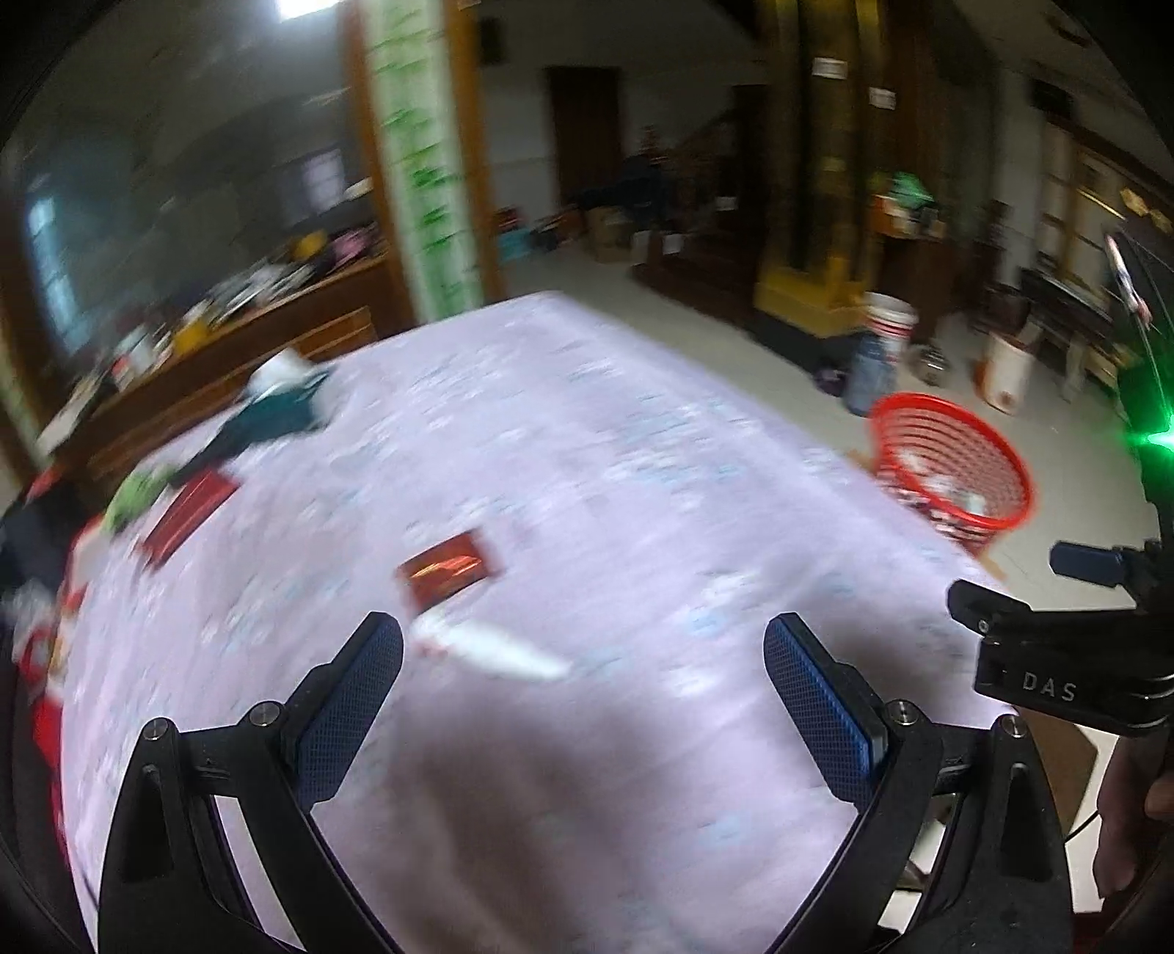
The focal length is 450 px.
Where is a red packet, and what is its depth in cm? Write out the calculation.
Position in the image: (442, 571)
Edge pixels: (433, 546), (457, 592)
Size in the image = √((457 - 433)² + (592 - 546)²) = 52 px
Actual size ≈ 3.7 cm
Distance = focal length · actual size / size in the image = 450 · 3.7 / 52 = 32.0 cm
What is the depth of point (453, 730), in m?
0.24
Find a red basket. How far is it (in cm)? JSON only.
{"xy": [955, 445], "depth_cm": 41.0}
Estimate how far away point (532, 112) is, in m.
3.46
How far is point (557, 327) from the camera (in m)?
0.67
